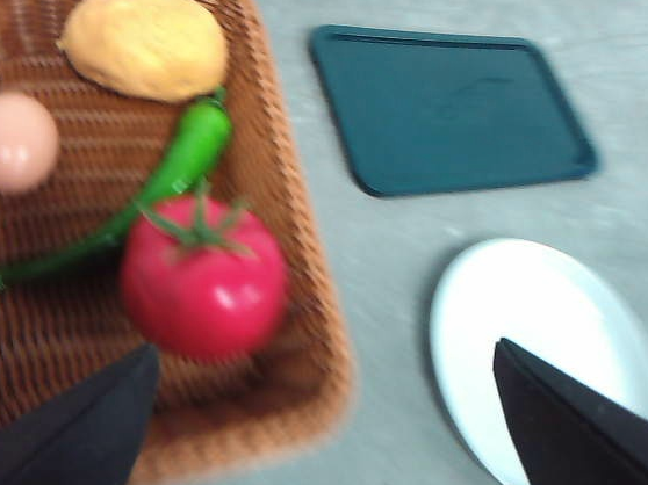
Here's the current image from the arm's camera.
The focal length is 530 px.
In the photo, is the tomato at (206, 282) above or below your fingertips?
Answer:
above
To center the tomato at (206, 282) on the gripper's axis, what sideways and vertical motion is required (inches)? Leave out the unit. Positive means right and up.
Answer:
(-2.2, -1.4)
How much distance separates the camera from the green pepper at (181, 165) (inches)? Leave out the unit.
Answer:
12.1
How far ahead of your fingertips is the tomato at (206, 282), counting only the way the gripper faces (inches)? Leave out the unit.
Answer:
4.3
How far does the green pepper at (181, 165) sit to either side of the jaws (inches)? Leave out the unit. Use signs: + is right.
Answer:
-3.4
